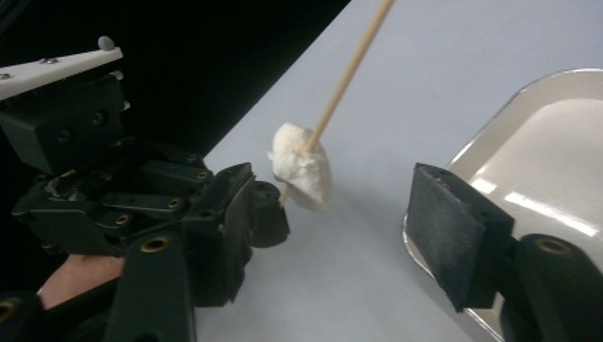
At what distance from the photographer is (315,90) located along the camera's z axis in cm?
38.2

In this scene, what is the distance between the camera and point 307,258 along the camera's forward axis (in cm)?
24.6

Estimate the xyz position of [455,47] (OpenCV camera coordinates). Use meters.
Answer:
(0.141, -0.112, 0.280)

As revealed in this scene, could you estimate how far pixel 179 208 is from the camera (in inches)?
5.20

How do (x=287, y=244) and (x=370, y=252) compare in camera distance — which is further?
(x=287, y=244)

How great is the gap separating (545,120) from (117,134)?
25.4 cm

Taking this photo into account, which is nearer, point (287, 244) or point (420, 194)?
point (420, 194)

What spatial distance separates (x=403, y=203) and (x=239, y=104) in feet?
2.709

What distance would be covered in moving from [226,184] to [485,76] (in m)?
0.244

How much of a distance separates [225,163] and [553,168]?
0.340m

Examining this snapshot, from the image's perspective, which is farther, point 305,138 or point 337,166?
point 337,166

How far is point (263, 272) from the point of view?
0.265m

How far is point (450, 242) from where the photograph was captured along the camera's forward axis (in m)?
0.081

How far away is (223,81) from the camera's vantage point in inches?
36.12

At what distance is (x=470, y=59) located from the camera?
0.858 ft

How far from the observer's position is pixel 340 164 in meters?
0.283

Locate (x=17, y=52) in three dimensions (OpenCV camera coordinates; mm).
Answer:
(-696, -291, 756)

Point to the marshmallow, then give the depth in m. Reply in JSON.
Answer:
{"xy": [302, 171], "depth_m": 0.113}
